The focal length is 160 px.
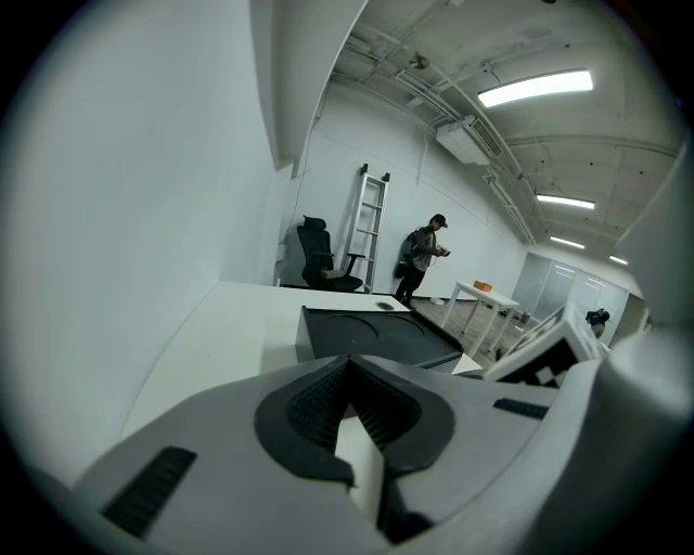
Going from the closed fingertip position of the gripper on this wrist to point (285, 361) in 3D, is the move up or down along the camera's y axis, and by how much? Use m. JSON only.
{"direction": "down", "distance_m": 0.080}

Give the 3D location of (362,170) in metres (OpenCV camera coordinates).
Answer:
(0.202, -1.435, 1.992)

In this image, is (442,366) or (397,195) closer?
(442,366)

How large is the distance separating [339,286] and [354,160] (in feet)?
5.690

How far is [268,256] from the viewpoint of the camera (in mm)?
1378

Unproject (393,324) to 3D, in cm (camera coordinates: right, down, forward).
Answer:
(8.0, 8.7, 27.9)

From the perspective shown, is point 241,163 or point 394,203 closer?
point 241,163

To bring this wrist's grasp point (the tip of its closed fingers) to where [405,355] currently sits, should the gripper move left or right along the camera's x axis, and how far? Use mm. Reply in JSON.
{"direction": "right", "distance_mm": 70}

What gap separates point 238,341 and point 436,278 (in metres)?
3.545

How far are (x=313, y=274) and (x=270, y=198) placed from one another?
81.0 centimetres

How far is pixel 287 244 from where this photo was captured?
6.438 feet

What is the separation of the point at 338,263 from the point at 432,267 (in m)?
1.901

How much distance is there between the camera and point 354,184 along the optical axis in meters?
2.077

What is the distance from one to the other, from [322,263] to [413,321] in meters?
1.777

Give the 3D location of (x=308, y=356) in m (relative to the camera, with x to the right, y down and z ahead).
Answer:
(-0.045, 0.092, 0.175)

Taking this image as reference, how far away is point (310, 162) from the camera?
1795 millimetres

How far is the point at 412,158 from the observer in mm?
2220

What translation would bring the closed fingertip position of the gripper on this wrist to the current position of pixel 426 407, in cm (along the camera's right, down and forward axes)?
(2.6, 0.4, -5.4)

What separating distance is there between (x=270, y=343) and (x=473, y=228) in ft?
14.188

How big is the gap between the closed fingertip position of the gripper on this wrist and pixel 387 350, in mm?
115

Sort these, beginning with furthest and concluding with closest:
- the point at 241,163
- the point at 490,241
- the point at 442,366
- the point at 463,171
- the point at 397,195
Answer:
the point at 490,241
the point at 463,171
the point at 397,195
the point at 241,163
the point at 442,366

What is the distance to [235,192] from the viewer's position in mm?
416

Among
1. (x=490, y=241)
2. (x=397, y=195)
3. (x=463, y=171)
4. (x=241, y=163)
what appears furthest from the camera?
(x=490, y=241)

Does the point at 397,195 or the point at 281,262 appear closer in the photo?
the point at 281,262

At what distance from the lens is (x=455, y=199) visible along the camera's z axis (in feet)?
8.985

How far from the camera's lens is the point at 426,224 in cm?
266.1

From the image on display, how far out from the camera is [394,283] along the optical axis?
9.216 feet
